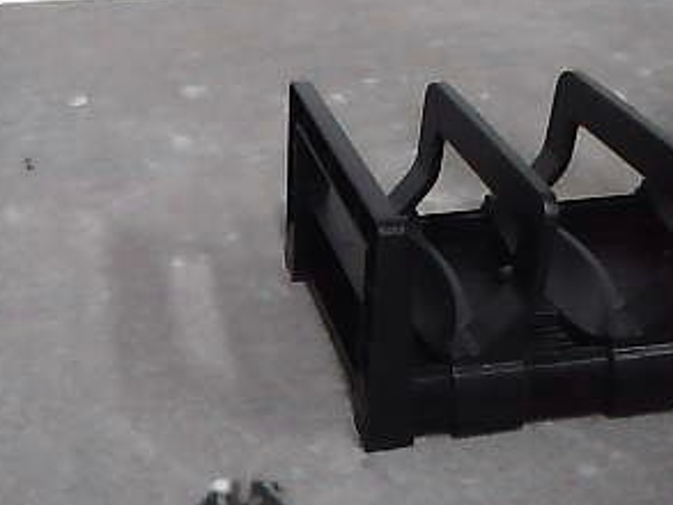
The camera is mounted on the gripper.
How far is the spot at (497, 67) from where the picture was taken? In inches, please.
It's roughly 25.3 in from the lens.
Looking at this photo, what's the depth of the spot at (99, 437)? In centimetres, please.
Roughly 32.5 cm from the viewpoint.
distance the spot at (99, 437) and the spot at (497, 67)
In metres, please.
The distance is about 0.397 m.
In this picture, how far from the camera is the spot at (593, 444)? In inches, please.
It's about 13.2 in away.
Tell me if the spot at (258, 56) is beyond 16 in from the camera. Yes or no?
yes
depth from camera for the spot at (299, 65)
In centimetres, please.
I'd say 63.8 cm.
